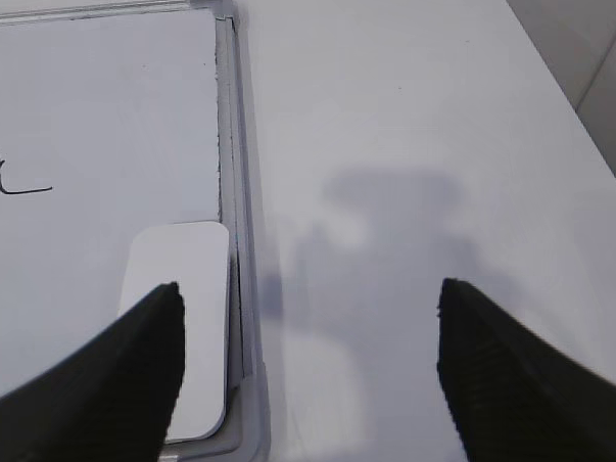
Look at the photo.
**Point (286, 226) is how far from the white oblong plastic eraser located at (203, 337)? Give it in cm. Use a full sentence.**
The real-world distance between the white oblong plastic eraser located at (203, 337) and point (286, 226) is approximately 11.8 cm.

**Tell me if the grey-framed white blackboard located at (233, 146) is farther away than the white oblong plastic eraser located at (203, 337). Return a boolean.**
true

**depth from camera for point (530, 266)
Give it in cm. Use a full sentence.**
Measured from the camera, point (530, 266) is 34.5 cm away.

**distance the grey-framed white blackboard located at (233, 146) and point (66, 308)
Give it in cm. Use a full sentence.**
The distance of the grey-framed white blackboard located at (233, 146) from point (66, 308) is about 16.6 cm.

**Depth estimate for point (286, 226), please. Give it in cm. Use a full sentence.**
Judging by eye, point (286, 226) is 36.6 cm from the camera.

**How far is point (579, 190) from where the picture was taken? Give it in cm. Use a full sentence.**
Measured from the camera, point (579, 190) is 38.0 cm away.

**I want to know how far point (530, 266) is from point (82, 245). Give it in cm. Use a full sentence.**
Point (530, 266) and point (82, 245) sit about 30.9 cm from each other.

